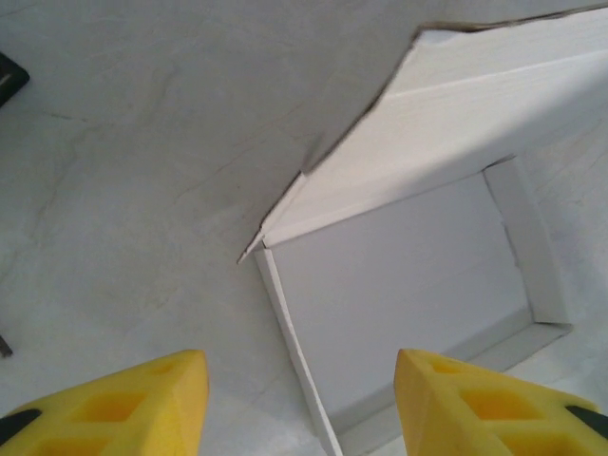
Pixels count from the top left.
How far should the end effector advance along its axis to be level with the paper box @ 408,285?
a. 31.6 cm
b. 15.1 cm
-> b.
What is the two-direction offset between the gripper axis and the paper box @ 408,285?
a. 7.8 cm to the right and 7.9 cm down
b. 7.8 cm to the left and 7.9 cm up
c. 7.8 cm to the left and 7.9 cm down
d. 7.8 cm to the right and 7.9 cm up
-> a.
